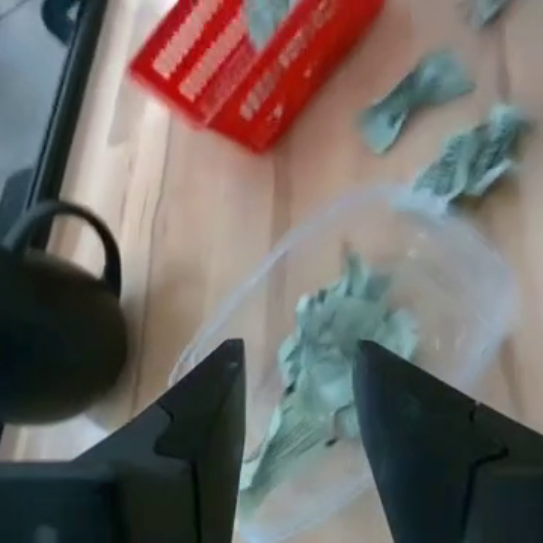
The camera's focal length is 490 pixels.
If you cut the picture in two and binned the half with the dark green mug, which half, right or left, did you bin? Left
Does the dark green mug fall inside the right half of the frame? No
